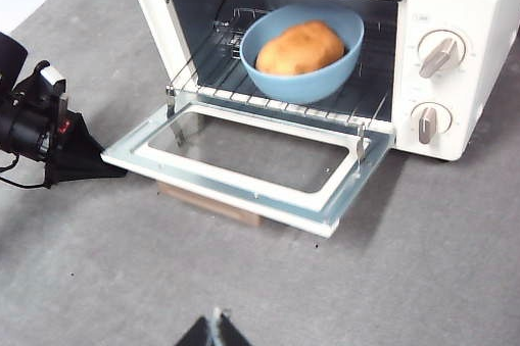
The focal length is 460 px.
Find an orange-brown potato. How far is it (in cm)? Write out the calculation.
Location: (306, 46)
Edges: (255, 64), (338, 36)
Size in the image = √((338 − 255)² + (64 − 36)²) = 88 px
Real size ≈ 8.5 cm
Depth = focal length × real size ÷ size in the image = 460 × 8.5 ÷ 88 = 44.4 cm
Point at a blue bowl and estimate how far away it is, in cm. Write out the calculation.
Location: (306, 87)
Edges: (241, 53), (359, 53)
Size in the image = 359 − 241 = 118 px
Real size ≈ 11.6 cm
Depth = focal length × real size ÷ size in the image = 460 × 11.6 ÷ 118 = 45.2 cm
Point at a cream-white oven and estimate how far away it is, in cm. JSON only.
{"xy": [434, 51], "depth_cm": 38.0}
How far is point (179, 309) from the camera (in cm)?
48.3
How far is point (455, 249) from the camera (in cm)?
44.4
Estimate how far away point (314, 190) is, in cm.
52.6
